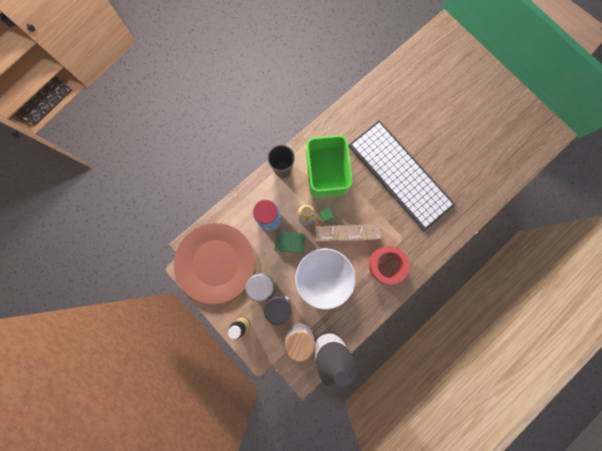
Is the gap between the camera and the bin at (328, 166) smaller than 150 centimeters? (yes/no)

yes

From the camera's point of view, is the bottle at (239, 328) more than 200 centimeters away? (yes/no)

no

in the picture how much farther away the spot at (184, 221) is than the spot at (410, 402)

54 centimeters

